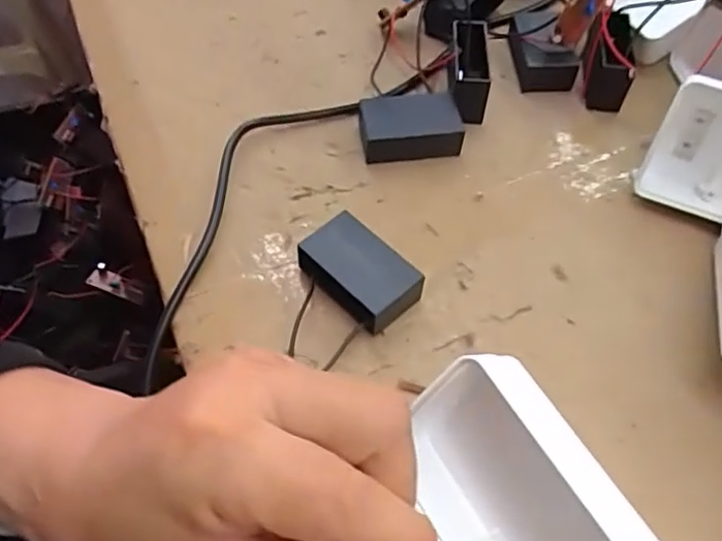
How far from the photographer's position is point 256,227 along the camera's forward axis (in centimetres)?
28.6

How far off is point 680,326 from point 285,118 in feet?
0.689

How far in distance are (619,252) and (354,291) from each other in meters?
0.128

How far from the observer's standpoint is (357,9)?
1.250 ft

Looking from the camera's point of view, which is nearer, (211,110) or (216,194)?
(216,194)

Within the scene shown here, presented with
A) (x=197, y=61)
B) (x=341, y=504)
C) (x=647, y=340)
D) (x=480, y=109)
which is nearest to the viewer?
(x=341, y=504)

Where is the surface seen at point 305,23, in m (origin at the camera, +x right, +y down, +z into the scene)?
(-0.033, -0.147, 0.367)

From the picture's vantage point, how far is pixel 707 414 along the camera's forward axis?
0.794ft

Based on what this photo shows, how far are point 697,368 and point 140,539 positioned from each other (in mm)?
216

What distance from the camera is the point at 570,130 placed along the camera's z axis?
0.327m

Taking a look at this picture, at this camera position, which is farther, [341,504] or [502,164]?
[502,164]

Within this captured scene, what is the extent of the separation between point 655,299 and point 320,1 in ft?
0.854

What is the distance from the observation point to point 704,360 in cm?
25.2

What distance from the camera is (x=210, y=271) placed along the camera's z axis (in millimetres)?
271

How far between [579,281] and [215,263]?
0.531 ft

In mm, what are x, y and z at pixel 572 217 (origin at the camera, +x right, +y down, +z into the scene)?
(100, -25, 292)

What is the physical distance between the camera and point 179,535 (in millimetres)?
151

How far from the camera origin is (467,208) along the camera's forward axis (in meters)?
0.298

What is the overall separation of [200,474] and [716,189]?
26.9cm

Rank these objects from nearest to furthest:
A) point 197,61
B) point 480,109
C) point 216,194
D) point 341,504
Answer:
point 341,504 → point 216,194 → point 480,109 → point 197,61

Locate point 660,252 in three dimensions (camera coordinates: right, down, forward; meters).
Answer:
(0.138, -0.008, 0.285)

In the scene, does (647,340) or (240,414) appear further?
(647,340)

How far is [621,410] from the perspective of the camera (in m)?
0.240
